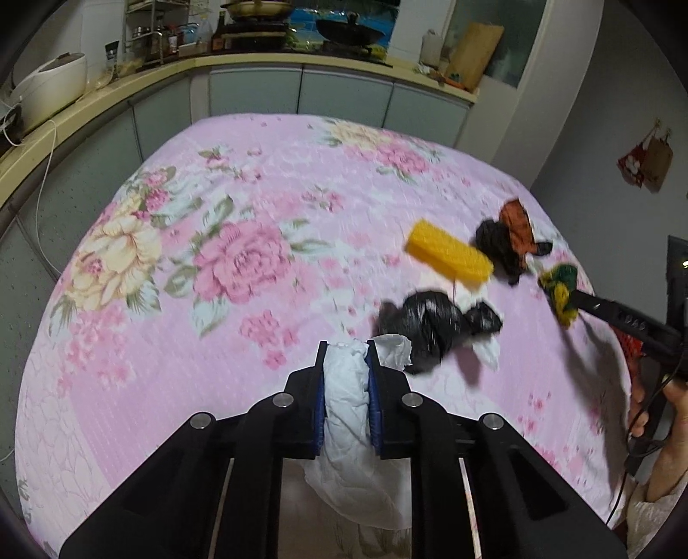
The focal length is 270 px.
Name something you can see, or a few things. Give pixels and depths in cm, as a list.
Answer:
- crumpled white tissue (344, 387): 9.7 cm
- floral tablecloth (172, 301): 15.6 cm

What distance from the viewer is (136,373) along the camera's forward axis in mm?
121

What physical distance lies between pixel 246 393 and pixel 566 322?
30.4cm

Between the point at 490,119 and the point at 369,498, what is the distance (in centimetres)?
120.8

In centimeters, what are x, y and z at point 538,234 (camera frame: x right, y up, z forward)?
(28.9, 7.6, 30.8)

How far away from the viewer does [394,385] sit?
8.7 cm

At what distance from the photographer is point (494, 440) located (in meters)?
0.055

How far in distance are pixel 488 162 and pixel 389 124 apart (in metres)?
0.445

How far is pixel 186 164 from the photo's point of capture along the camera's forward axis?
0.801 feet

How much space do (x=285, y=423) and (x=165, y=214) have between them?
223 millimetres

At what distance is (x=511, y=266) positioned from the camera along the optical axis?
0.225 metres

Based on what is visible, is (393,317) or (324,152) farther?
(324,152)

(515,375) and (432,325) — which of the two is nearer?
(432,325)

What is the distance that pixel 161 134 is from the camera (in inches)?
22.77

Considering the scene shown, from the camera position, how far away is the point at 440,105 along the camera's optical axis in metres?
0.894

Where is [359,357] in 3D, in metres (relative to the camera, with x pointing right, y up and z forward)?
(0.007, -0.030, 0.109)

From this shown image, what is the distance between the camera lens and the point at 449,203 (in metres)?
0.295

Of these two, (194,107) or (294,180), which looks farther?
(194,107)
